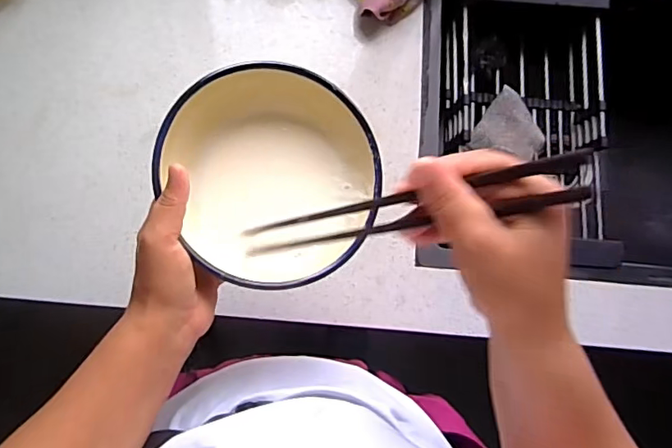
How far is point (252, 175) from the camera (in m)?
0.42
